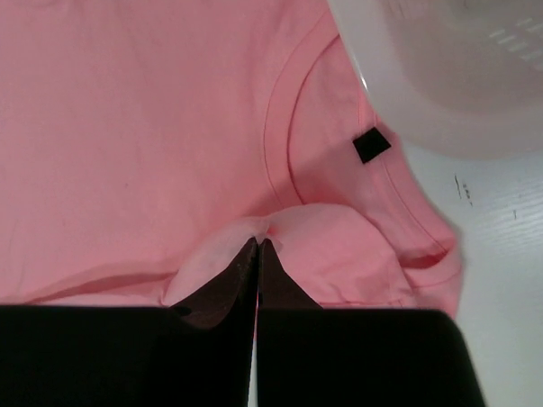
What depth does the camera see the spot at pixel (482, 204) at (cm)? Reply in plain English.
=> I'd say 21 cm.
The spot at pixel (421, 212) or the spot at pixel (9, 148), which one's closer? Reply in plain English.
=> It looks like the spot at pixel (421, 212) is nearer.
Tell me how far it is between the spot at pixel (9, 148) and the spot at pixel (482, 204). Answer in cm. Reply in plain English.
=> I get 38 cm.
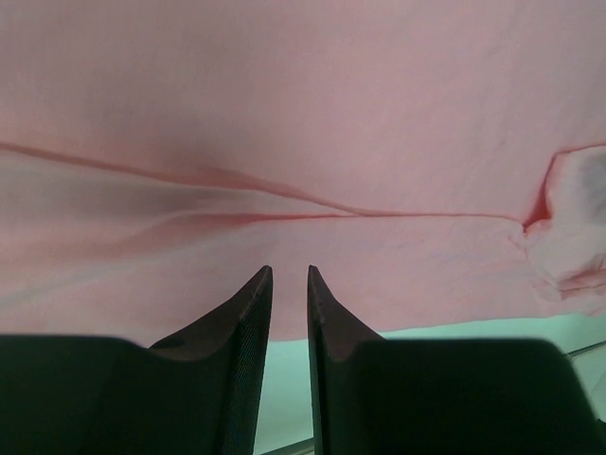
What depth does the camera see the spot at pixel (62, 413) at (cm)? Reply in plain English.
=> I'd say 3 cm.
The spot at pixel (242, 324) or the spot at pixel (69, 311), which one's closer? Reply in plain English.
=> It looks like the spot at pixel (242, 324) is nearer.
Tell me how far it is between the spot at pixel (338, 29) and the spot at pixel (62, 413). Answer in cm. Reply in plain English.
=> I get 17 cm.
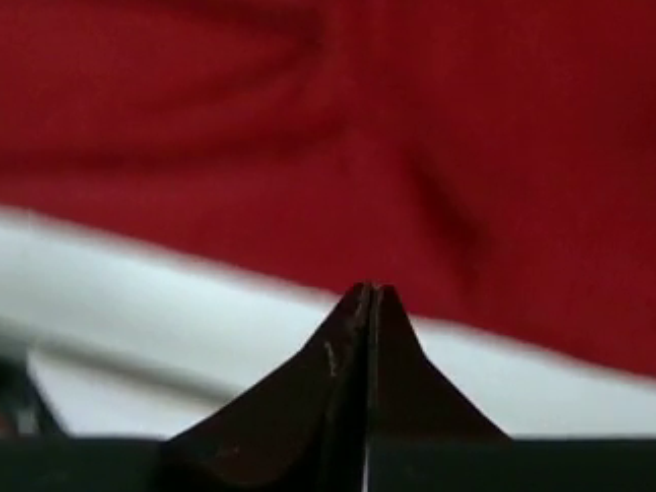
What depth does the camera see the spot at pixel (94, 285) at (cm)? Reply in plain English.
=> I'd say 39 cm.
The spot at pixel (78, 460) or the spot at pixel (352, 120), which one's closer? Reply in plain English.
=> It looks like the spot at pixel (78, 460) is nearer.
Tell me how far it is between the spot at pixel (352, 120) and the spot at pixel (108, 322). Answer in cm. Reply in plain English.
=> I get 21 cm.
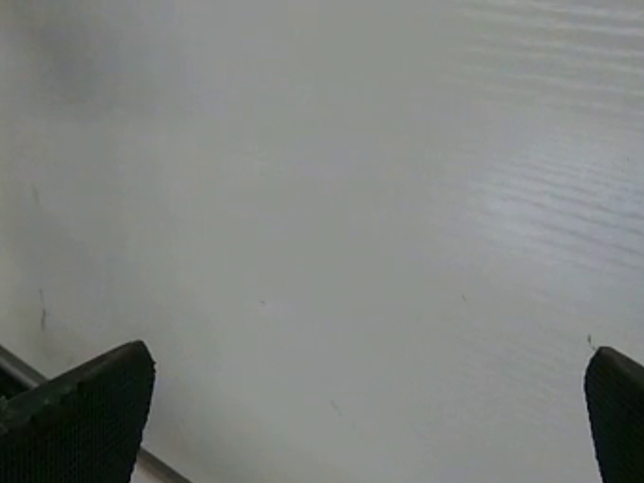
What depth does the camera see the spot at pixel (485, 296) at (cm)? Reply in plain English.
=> I'd say 24 cm.
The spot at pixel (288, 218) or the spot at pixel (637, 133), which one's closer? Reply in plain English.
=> It looks like the spot at pixel (637, 133) is nearer.
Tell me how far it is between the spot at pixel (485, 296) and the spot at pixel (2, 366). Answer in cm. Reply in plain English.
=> I get 51 cm.
